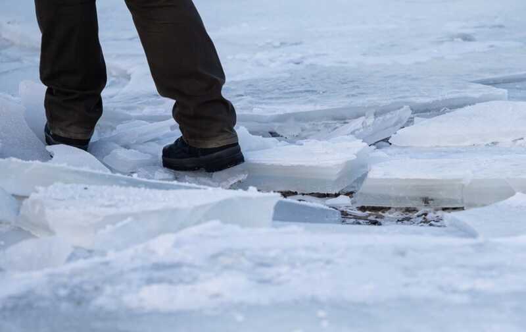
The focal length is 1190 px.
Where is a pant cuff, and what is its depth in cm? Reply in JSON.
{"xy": [211, 142], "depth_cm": 409.6}
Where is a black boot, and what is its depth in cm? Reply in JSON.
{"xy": [200, 157], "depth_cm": 410.0}
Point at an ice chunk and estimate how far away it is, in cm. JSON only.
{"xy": [136, 212], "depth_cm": 305.4}
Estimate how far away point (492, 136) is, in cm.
451.3
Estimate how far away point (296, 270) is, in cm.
284.5
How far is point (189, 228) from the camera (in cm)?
300.0
